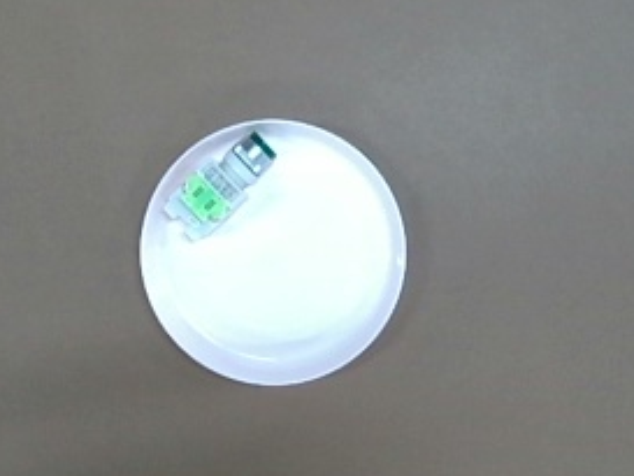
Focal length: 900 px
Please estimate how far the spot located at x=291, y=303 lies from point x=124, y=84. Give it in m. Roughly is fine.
The real-world distance between the spot located at x=291, y=303 and point x=124, y=84 is approximately 0.19 meters.
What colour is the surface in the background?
Greyish brown
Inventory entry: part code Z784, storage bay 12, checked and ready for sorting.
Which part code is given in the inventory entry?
Z784
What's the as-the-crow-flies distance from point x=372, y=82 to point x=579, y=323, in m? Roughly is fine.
The real-world distance between point x=372, y=82 and point x=579, y=323 is approximately 0.23 meters.
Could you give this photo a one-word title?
Solitary
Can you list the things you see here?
A round plate and a small switch-like device
